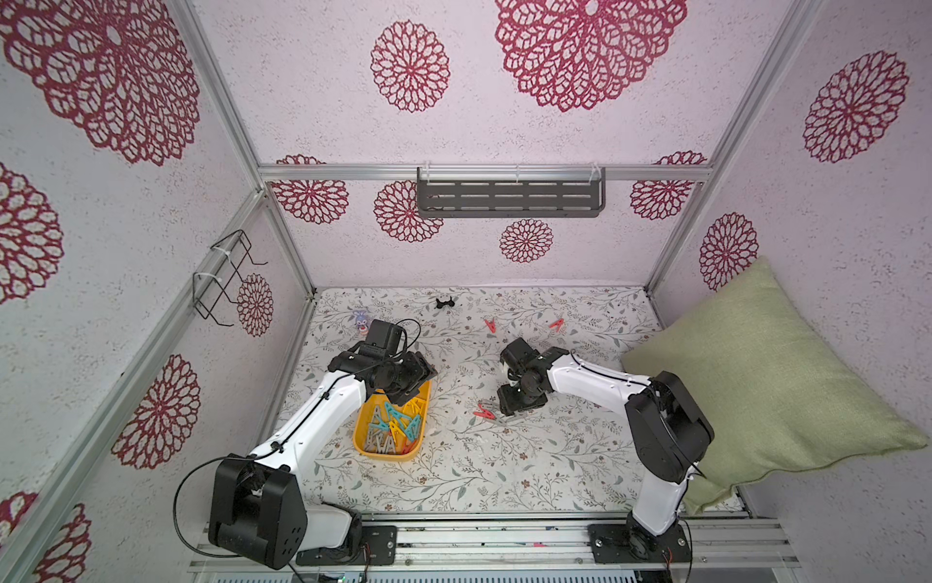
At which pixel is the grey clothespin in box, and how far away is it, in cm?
(379, 440), 88.3 cm
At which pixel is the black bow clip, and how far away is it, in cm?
(451, 302), 119.0 cm
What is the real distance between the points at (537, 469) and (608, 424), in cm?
22.8
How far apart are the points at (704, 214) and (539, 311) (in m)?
0.538
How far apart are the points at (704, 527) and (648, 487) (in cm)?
34.6
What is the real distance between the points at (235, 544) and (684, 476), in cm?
58.5
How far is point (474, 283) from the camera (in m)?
1.274
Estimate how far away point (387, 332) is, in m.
0.660
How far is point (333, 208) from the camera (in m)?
1.045
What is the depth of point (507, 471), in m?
0.859
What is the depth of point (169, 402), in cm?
69.2
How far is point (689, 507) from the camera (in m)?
0.792
